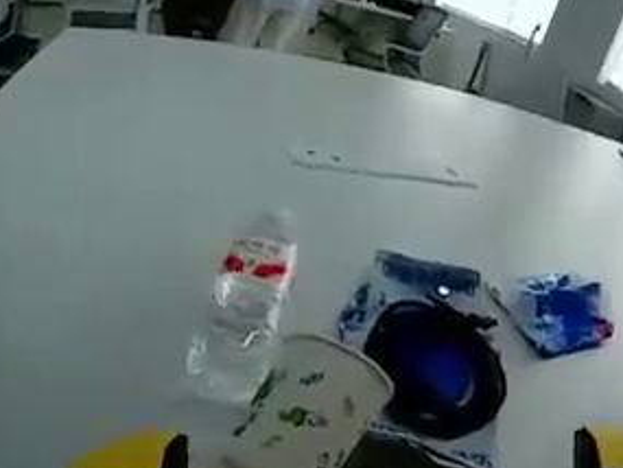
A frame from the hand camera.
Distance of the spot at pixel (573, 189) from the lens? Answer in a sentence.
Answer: The spot at pixel (573, 189) lies at roughly 819mm from the camera.
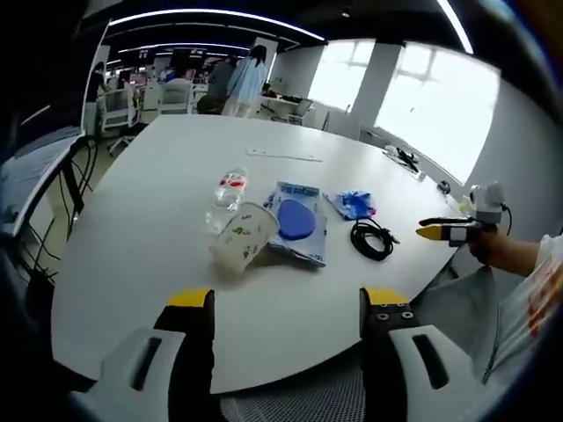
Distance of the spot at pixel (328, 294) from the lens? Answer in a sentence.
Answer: The spot at pixel (328, 294) lies at roughly 254mm from the camera.
